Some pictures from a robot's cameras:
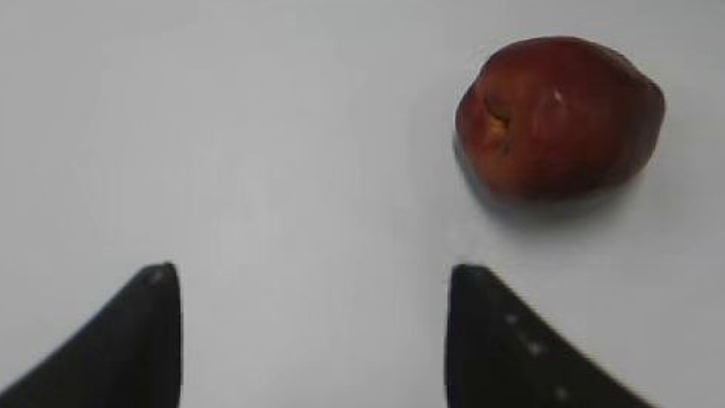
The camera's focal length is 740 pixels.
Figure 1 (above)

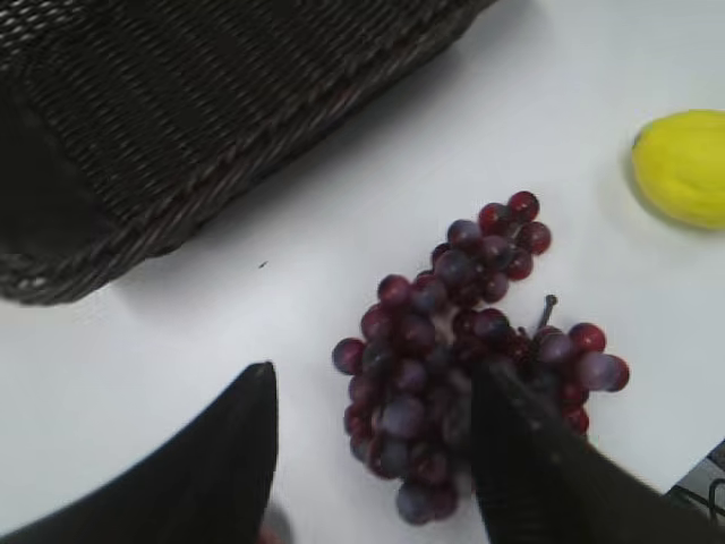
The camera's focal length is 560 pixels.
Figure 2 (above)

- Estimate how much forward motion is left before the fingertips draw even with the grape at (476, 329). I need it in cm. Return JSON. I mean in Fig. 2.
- {"estimate_cm": 15.2}
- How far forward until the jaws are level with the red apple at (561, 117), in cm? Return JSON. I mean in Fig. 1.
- {"estimate_cm": 17.6}
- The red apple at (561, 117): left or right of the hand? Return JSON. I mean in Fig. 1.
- {"estimate": "right"}
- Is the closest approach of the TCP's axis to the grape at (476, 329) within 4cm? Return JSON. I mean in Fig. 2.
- {"estimate": false}
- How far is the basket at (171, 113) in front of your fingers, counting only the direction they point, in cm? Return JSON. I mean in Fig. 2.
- {"estimate_cm": 24.2}
